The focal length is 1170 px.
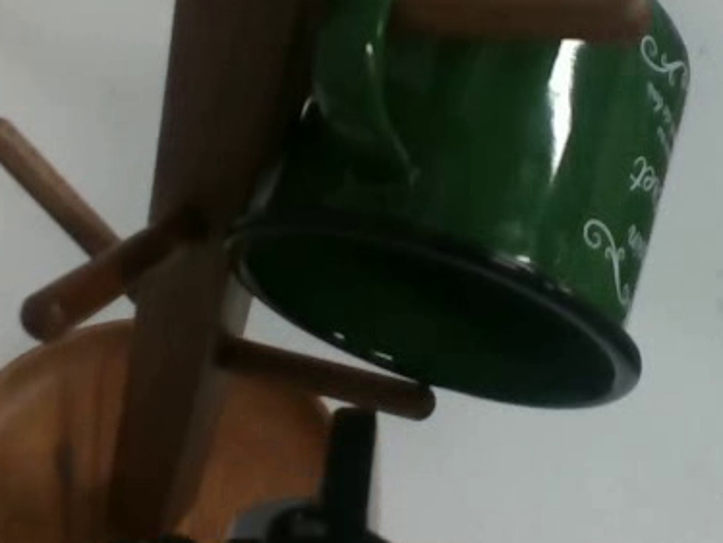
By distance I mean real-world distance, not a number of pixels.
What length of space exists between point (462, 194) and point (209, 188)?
6.6 centimetres

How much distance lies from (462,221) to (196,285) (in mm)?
96

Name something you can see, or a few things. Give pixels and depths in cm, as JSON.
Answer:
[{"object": "green mug", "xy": [495, 209], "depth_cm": 22.1}]

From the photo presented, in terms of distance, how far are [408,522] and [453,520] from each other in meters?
0.02

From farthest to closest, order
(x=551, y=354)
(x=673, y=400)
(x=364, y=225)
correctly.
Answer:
(x=673, y=400)
(x=551, y=354)
(x=364, y=225)

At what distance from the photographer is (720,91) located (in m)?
0.65

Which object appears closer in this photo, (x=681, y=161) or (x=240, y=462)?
(x=240, y=462)

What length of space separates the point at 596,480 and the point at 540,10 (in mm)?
334

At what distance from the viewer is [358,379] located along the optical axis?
302 mm

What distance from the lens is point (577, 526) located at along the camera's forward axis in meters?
0.48

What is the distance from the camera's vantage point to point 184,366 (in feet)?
1.06

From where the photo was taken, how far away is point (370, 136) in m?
0.22

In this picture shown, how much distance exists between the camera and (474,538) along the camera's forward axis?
0.47 metres

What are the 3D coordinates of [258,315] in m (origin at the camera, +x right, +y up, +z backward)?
(-0.044, -0.019, -0.502)

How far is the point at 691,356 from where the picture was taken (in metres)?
0.54

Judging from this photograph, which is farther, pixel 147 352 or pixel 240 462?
pixel 240 462

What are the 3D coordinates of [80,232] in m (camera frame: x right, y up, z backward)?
(-0.077, 0.011, -0.327)

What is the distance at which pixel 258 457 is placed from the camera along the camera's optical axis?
1.469ft
